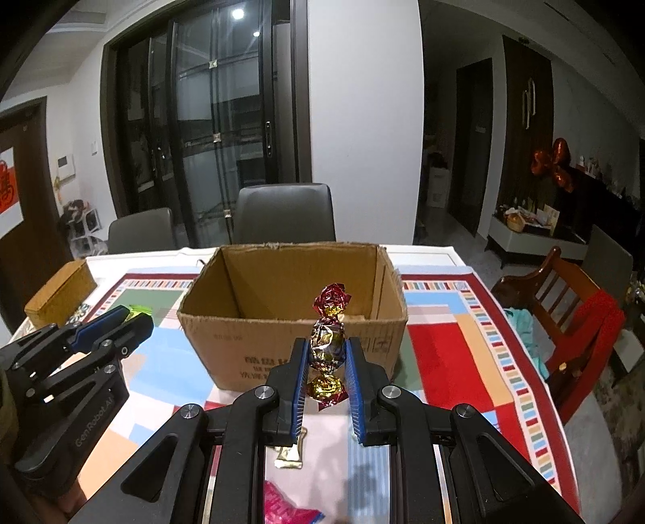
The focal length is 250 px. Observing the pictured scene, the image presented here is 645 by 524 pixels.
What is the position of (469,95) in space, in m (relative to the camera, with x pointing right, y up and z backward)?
(1.724, 2.182, -2.008)

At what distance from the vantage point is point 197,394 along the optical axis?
0.958ft

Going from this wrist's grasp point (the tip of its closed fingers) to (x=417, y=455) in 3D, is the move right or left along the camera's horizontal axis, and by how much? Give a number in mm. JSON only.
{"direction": "right", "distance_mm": 22}

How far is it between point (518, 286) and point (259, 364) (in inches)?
28.65

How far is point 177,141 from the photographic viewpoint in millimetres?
1207

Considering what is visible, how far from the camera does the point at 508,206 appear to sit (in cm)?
186.9

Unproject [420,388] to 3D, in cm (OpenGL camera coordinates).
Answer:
(12.9, -15.3, -30.0)

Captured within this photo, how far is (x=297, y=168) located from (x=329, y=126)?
0.984ft

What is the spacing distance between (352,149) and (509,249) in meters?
1.635

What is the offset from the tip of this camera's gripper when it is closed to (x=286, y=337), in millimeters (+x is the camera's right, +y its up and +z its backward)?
(-37, -19, -93)

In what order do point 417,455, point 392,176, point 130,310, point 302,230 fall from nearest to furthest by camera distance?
point 417,455
point 130,310
point 302,230
point 392,176

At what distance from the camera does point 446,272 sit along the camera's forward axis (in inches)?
21.46

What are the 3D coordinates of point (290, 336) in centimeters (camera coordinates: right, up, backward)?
(-3.3, -5.4, -22.1)

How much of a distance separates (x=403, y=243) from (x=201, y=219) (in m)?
1.355

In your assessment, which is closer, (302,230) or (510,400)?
(510,400)

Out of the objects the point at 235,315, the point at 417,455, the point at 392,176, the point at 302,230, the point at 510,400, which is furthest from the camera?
the point at 392,176

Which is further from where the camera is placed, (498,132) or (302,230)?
(498,132)

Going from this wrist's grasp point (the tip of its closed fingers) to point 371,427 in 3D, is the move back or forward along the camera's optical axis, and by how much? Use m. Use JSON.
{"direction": "back", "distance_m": 0.067}

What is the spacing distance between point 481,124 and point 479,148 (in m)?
0.301

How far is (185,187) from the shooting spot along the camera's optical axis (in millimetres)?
1394

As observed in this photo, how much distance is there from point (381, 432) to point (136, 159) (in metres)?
2.321

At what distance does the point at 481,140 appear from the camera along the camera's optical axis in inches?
79.36

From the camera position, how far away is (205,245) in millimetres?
1674

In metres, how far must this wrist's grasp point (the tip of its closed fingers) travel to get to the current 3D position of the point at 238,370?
0.183

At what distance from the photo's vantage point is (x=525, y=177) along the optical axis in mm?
1674

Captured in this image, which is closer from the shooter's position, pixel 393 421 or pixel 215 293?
pixel 393 421

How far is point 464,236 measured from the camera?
2438 mm
